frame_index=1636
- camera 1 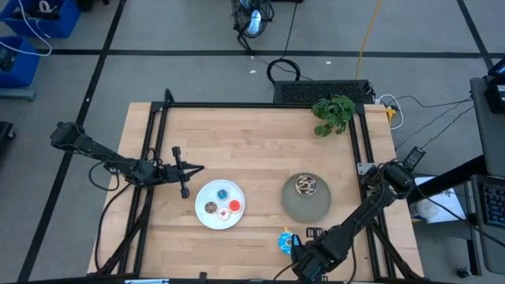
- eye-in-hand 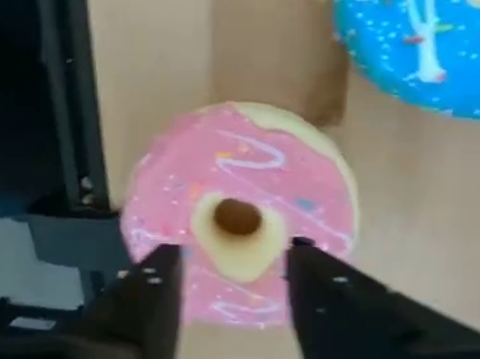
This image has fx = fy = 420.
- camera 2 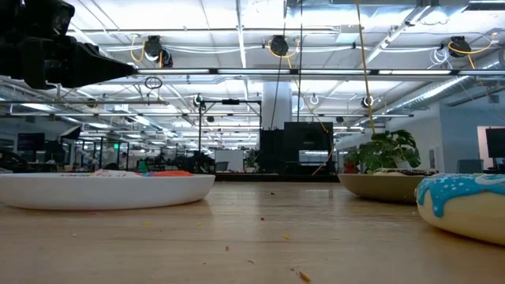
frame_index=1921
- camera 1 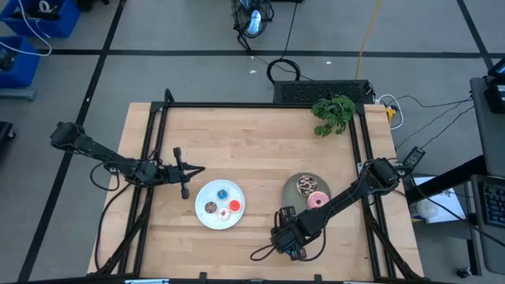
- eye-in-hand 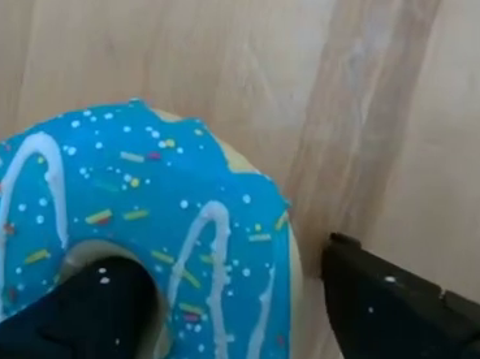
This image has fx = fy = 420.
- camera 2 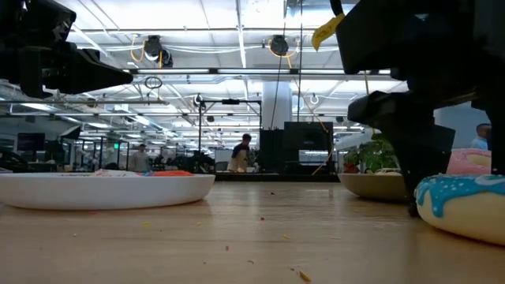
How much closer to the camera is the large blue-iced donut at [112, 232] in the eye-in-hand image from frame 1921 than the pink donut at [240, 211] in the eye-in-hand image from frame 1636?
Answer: 7.7 cm.
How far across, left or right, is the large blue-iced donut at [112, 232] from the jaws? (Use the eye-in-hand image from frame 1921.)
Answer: 2.5 cm left.
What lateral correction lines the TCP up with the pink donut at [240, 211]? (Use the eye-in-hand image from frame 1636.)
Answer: 0.6 cm right.
